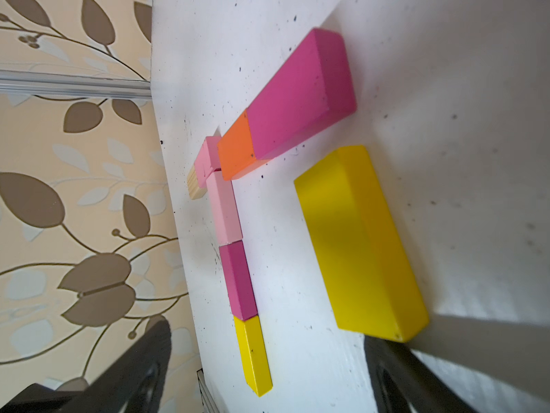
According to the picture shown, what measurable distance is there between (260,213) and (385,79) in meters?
0.111

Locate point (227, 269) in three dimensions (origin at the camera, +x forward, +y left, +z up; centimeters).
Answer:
(20.5, 4.2, -5.2)

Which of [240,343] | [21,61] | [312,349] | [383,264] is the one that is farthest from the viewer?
[21,61]

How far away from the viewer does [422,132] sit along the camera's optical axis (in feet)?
0.236

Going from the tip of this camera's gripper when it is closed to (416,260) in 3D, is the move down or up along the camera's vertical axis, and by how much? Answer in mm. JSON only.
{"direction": "up", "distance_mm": 32}

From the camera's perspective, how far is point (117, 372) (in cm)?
6.6

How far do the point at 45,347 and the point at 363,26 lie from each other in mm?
734

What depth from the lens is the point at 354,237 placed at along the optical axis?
8.3cm

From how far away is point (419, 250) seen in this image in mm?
79

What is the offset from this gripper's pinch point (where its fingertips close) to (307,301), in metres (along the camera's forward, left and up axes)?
(0.039, -0.021, -0.002)

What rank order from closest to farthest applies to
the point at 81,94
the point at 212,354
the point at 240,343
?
the point at 240,343 < the point at 212,354 < the point at 81,94

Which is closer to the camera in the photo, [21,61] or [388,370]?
[388,370]

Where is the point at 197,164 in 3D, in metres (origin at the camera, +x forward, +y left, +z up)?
(0.238, 0.082, 0.041)

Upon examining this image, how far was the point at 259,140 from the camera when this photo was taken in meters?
0.125

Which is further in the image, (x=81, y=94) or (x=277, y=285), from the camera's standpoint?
(x=81, y=94)

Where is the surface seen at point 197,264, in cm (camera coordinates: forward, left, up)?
(39.5, 13.4, -9.2)

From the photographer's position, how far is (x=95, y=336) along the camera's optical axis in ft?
1.697

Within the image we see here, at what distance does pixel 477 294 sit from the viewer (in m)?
0.068

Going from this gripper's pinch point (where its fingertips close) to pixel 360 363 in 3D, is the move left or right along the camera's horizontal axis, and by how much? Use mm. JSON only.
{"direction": "right", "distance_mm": 41}

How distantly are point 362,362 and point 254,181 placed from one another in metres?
0.115

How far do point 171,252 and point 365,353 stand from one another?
0.614 metres

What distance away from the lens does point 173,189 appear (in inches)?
19.88

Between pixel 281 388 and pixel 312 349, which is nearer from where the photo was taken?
pixel 312 349

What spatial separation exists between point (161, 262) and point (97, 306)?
0.522 ft

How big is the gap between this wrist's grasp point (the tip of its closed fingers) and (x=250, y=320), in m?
0.108

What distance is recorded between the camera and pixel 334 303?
0.316 ft

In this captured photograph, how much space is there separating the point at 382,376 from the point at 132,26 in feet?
2.136
